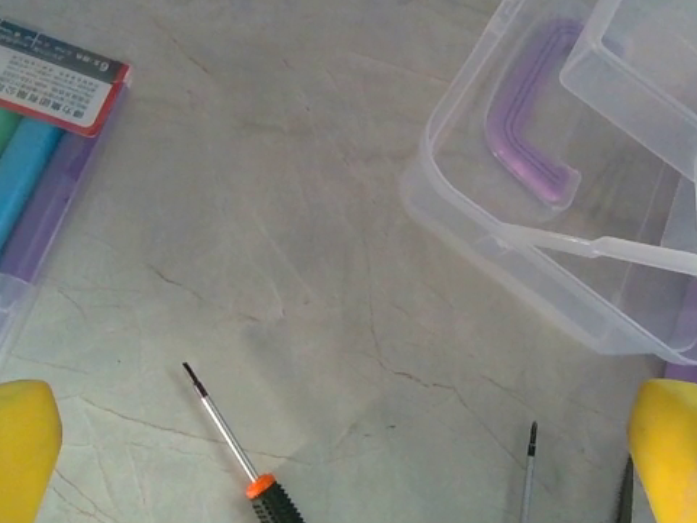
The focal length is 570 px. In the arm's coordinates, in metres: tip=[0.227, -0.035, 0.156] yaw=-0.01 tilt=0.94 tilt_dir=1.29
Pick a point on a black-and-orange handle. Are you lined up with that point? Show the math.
Black-and-orange handle: pixel (265, 487)
Spot straight below the gripper: (215, 441)
Gap right in the picture ≈ 0.018 m
Gap up in the picture ≈ -0.015 m
Picture right, in the arm's axes = (cos(yaw), sin(yaw)) = (cos(-0.01), sin(-0.01)) = (1.000, -0.010)
Picture up, in the arm's axes = (-sin(yaw), cos(yaw)) = (0.010, 1.000)
Move = gap right · picture right + gap up · picture up = 0.018 · (1.000, -0.010) + (-0.015) · (0.010, 1.000) = (0.018, -0.015) m
Goal = tip + move = (0.227, -0.035) + (0.018, -0.015) = (0.245, -0.050) m
Length of the move = √(0.018² + (-0.015)²) = 0.023 m
Lined up (within 0.02 m)? 0.023 ≥ 0.02, so no
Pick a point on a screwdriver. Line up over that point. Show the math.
Screwdriver: pixel (284, 515)
Spot straight below the gripper: (215, 441)
Gap right in the picture ≈ 0.024 m
Gap up in the picture ≈ -0.024 m
Picture right, in the arm's axes = (cos(yaw), sin(yaw)) = (cos(-0.01), sin(-0.01)) = (1.000, -0.010)
Picture up, in the arm's axes = (-sin(yaw), cos(yaw)) = (0.010, 1.000)
Move = gap right · picture right + gap up · picture up = 0.024 · (1.000, -0.010) + (-0.024) · (0.010, 1.000) = (0.024, -0.024) m
Goal = tip + move = (0.227, -0.035) + (0.024, -0.024) = (0.251, -0.059) m
Length of the move = √(0.024² + (-0.024)²) = 0.034 m
Lined up before moving (within 0.02 m)? 0.034 ≥ 0.02, so no
